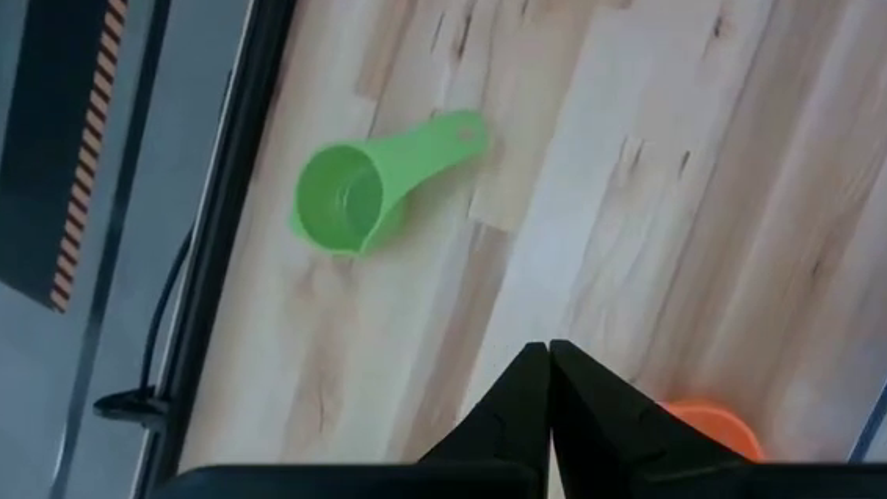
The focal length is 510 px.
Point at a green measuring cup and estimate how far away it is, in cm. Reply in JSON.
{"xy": [359, 176], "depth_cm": 33.6}
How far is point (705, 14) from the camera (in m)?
0.29
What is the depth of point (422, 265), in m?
0.35
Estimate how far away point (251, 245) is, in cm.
40.0
